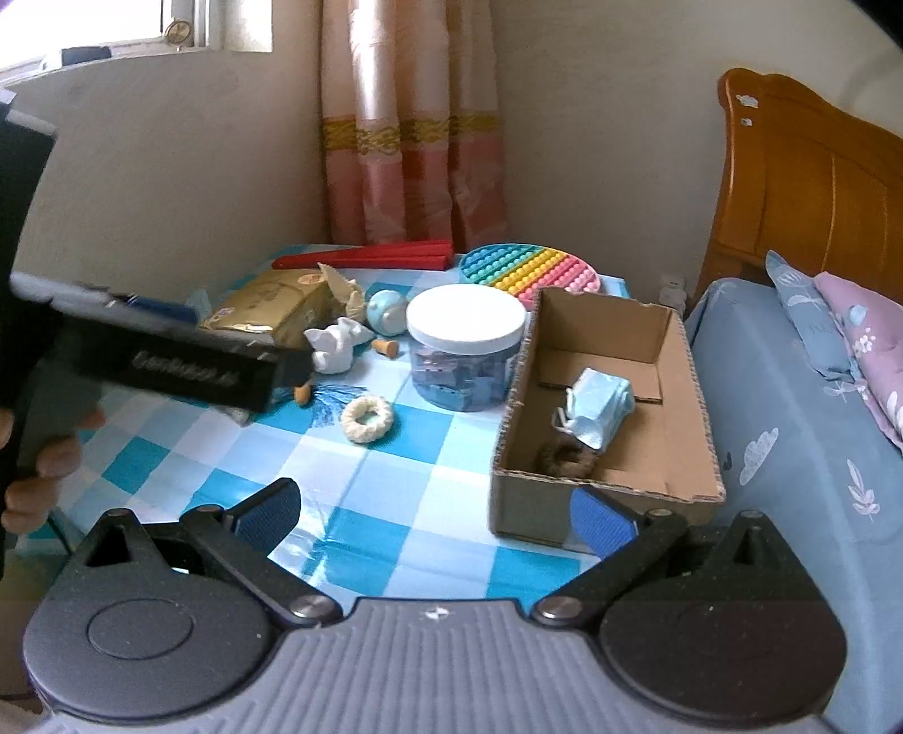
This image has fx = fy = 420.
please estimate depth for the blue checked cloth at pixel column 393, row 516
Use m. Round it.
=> 0.27 meters.
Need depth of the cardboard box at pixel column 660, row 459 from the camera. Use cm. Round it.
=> 30 centimeters.
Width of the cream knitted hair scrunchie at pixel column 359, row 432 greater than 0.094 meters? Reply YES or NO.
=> NO.
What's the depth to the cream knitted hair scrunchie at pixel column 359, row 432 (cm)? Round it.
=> 32 centimeters.
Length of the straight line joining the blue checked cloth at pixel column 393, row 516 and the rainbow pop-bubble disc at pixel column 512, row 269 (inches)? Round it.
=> 16 inches.
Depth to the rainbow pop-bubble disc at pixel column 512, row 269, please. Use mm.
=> 560 millimeters.
